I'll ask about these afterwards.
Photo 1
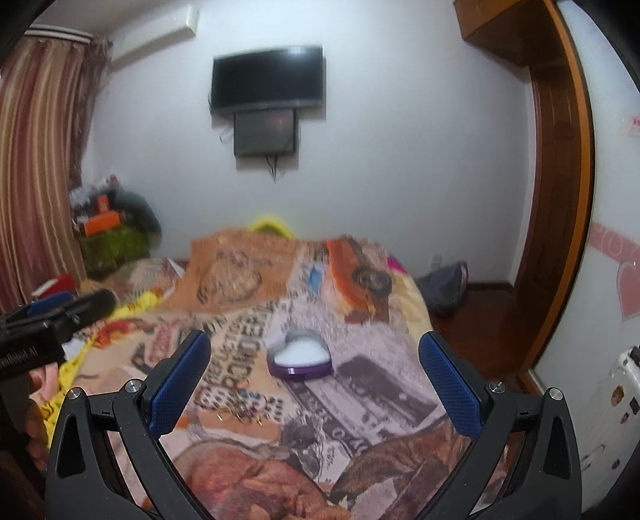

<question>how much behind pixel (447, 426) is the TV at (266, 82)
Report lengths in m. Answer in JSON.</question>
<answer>{"answer_m": 0.97}</answer>
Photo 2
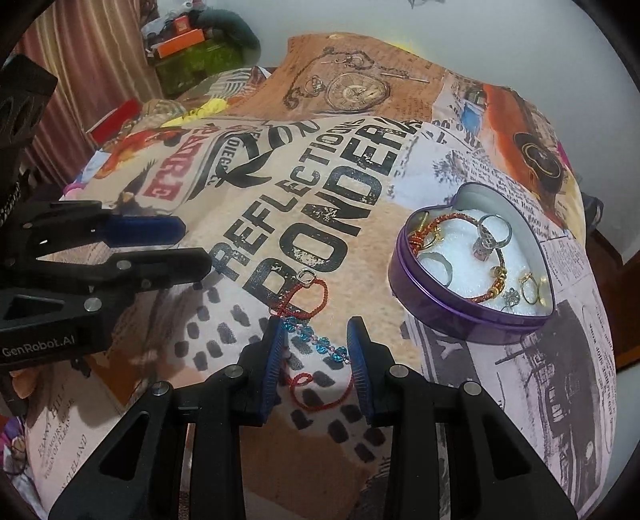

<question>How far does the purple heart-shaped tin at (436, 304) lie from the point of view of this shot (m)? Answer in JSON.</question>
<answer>{"answer_m": 0.11}</answer>
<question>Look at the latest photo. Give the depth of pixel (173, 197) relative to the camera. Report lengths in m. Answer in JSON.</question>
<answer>{"answer_m": 0.20}</answer>
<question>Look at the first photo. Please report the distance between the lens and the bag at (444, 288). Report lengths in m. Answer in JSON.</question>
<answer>{"answer_m": 1.37}</answer>
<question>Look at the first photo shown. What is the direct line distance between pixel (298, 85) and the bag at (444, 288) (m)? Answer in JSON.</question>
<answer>{"answer_m": 1.52}</answer>
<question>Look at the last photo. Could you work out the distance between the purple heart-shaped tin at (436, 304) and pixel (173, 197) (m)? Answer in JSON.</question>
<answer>{"answer_m": 0.23}</answer>
